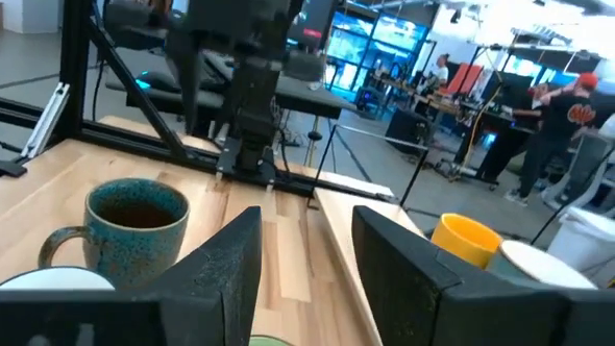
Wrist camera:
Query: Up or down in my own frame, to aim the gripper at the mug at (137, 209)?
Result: Go down.
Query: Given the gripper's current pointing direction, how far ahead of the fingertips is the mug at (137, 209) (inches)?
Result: The mug at (137, 209) is 9.8 in ahead.
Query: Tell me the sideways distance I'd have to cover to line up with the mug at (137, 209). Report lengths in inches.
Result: 6.9 in left, approximately.
